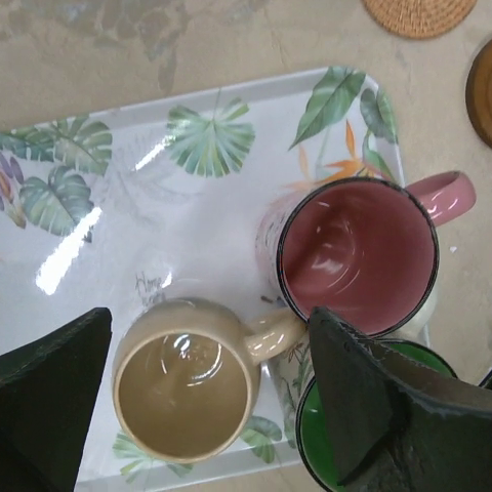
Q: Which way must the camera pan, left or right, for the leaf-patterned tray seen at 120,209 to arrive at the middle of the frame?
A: Left.
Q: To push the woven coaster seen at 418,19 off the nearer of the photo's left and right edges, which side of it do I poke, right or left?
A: Left.
